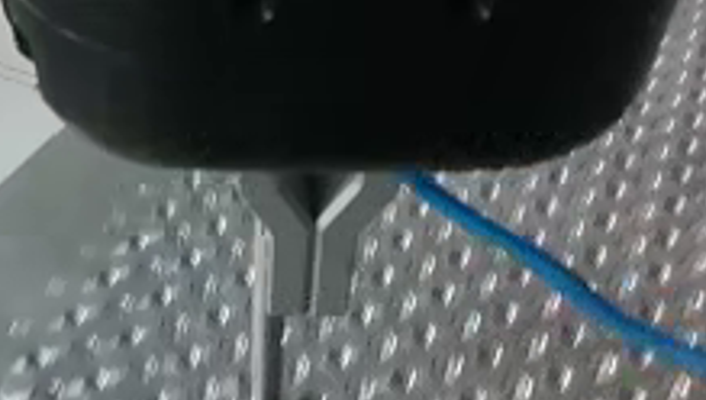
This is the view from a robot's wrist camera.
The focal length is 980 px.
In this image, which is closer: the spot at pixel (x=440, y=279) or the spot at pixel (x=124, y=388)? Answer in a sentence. That would be the spot at pixel (x=124, y=388).
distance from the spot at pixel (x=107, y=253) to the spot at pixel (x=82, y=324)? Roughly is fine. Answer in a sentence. My estimate is 3 centimetres.
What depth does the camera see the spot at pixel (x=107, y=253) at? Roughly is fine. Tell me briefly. Roughly 32 centimetres.
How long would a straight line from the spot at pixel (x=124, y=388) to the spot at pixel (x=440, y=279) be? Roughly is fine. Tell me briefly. Roughly 11 centimetres.
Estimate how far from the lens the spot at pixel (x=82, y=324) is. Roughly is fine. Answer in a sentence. It's 29 centimetres away.
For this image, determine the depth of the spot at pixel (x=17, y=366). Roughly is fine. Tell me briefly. Roughly 28 centimetres from the viewpoint.
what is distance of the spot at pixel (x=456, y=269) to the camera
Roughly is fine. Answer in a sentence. The camera is 33 centimetres from the spot at pixel (x=456, y=269).
